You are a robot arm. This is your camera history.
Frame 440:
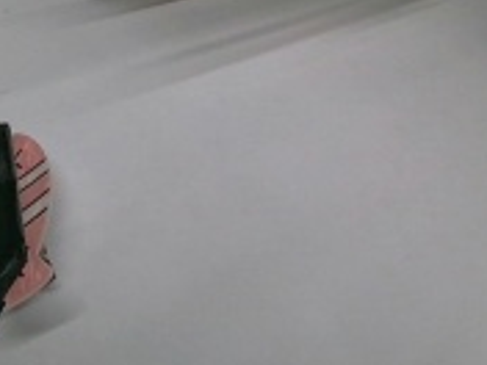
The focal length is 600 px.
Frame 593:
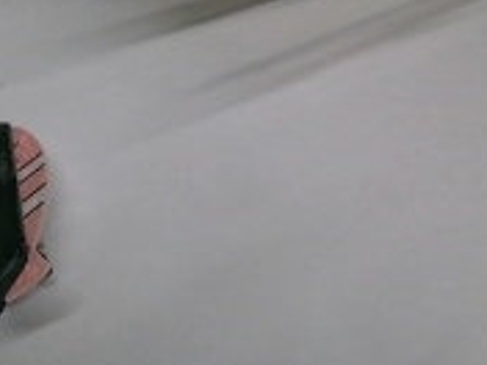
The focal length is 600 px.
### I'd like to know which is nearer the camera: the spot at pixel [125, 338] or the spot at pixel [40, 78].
the spot at pixel [125, 338]

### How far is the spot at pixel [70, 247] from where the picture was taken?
about 15.2 centimeters

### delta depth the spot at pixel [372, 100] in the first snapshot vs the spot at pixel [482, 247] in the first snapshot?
about 3.7 centimeters

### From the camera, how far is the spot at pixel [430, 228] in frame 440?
about 18.1 centimeters

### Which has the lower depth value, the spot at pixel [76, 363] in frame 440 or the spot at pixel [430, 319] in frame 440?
the spot at pixel [76, 363] in frame 440

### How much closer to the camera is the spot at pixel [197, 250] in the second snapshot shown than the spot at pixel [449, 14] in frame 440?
11.2 centimeters

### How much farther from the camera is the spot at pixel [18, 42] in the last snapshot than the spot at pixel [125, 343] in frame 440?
5.9 centimeters

